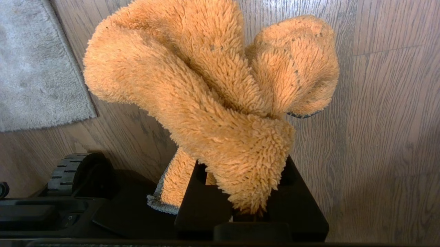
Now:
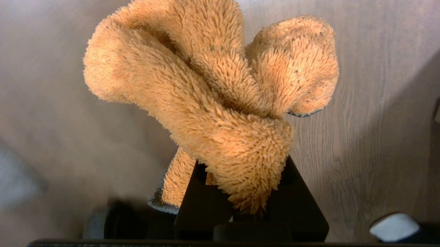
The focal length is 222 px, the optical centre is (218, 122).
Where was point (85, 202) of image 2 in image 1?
[126, 144]
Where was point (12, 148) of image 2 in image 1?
[79, 58]
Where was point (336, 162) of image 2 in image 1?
[407, 149]
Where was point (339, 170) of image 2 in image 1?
[408, 160]
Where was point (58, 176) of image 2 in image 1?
[111, 103]
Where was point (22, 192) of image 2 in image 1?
[71, 111]
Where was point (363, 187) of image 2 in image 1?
[428, 189]
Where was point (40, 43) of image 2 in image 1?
out of view
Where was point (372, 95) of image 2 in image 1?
out of view
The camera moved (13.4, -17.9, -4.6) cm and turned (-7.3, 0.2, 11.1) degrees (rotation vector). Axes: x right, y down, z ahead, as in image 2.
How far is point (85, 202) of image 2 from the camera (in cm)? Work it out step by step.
Match in image 1: (126, 144)
Lens distortion: small
Without the rotation = (126, 144) rotated by (7.3, -0.2, -11.1) degrees = (129, 133)
Shift in y = 133 - 202 = -69 px
Pixels from centre = 133 - 122 = 11 px
Depth = (focal length · move down - pixels from centre · move ahead) / shift = (222 · (-17.9) - 11 · (-4.6)) / (-69) = (-3973.8 - (-50.6)) / (-69) = -3923.2 / (-69) = 56.9 cm
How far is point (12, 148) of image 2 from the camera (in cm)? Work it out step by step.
Match in image 1: (79, 58)
Lens distortion: small
Without the rotation = (79, 58) rotated by (7.3, -0.2, -11.1) degrees = (60, 56)
Shift in y = 56 - 148 = -92 px
Pixels from centre = 56 - 122 = -66 px
Depth = (focal length · move down - pixels from centre · move ahead) / shift = (222 · (-17.9) - (-66) · (-4.6)) / (-92) = (-3973.8 - 303.6) / (-92) = -4277.4 / (-92) = 46.5 cm
